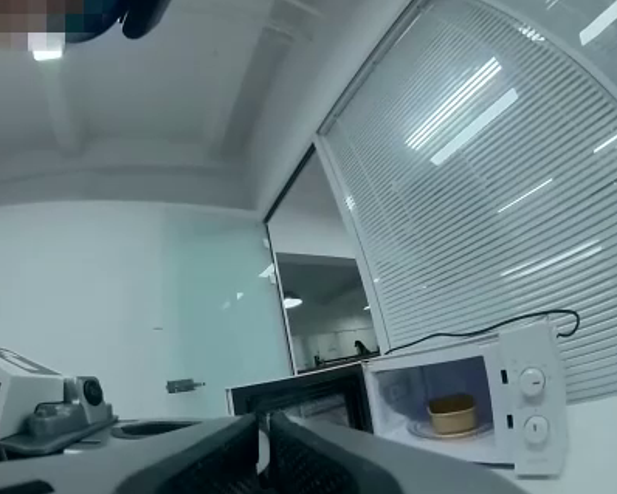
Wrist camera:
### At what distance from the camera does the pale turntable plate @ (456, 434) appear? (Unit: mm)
about 376 mm

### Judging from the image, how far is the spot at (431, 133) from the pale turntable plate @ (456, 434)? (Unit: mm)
about 995 mm

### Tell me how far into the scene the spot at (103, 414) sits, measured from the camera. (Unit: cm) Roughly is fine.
about 9 cm

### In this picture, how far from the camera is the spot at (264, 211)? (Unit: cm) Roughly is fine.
about 210 cm

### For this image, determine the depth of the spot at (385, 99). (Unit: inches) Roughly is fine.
about 43 in

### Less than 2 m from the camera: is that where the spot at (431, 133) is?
yes

